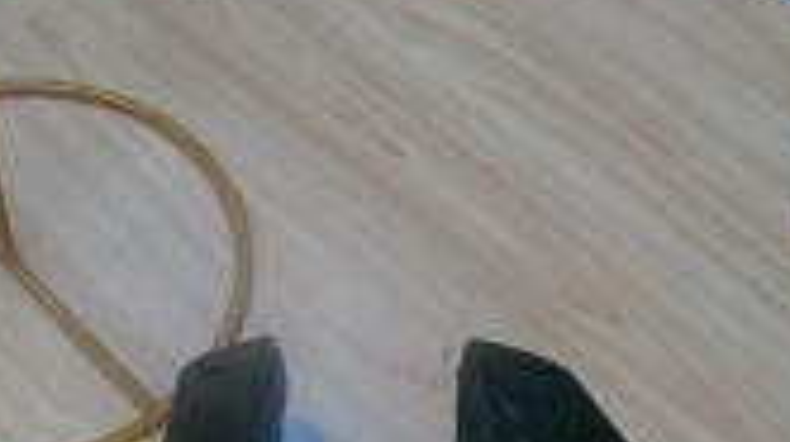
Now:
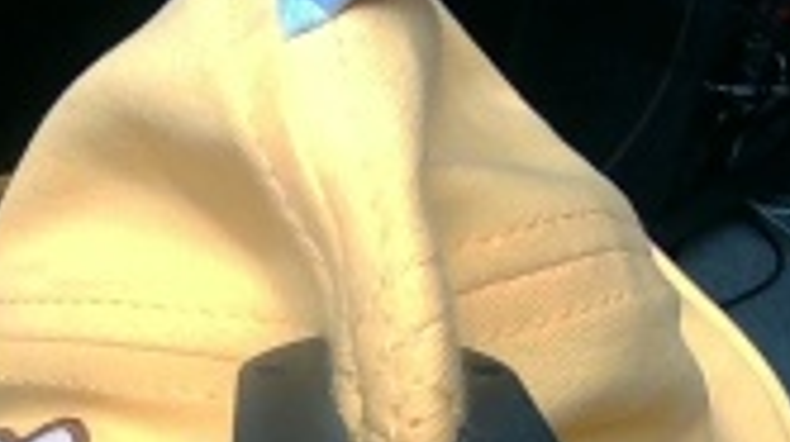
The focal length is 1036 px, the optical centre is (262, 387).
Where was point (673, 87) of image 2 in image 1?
out of view
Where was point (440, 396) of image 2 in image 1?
moved
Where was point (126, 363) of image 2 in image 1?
out of view
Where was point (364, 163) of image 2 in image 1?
out of view
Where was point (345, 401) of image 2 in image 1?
moved
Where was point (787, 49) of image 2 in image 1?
out of view
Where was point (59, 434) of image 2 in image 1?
out of view
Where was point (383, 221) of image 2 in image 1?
out of view
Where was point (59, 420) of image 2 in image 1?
out of view
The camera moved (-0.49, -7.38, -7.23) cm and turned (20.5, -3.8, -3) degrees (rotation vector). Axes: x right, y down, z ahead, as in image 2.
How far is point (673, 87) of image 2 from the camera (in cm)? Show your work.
Match in image 1: out of view, so can't triangulate
Depth: about 140.9 cm
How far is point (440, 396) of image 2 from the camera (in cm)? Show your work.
Match in image 1: it moved, so can't triangulate
Depth: about 9.1 cm
